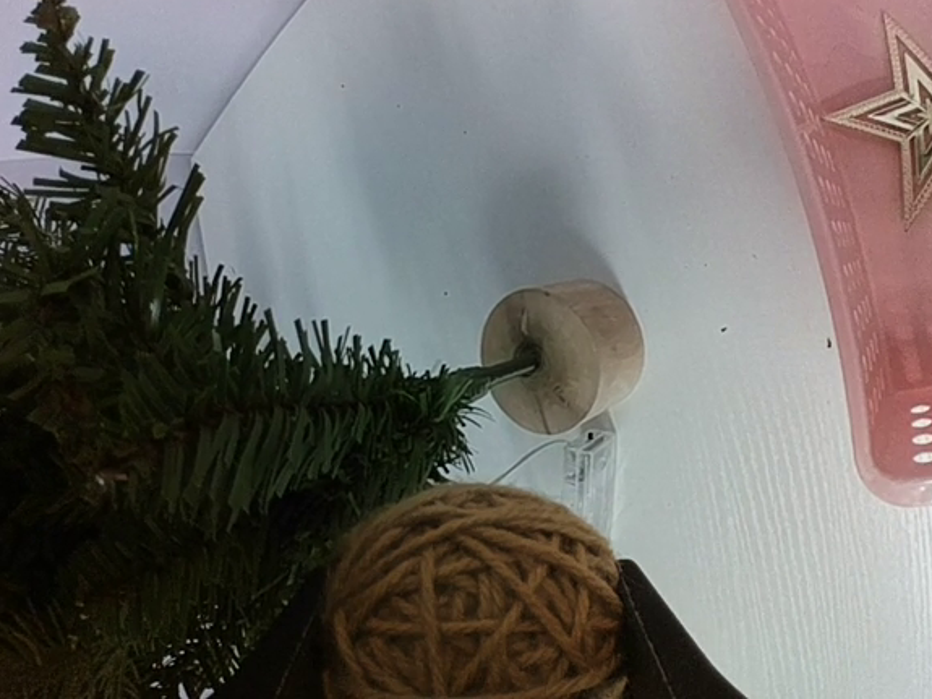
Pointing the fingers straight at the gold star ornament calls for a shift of 0.189 m right and 0.089 m up.
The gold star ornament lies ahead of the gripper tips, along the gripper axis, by 0.124 m.
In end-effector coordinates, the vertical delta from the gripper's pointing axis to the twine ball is 0.020 m up.
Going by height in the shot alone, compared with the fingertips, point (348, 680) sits lower.
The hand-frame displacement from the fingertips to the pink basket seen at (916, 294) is 0.186 m right, 0.012 m up and 0.106 m forward.
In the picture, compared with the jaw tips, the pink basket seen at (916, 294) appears higher.
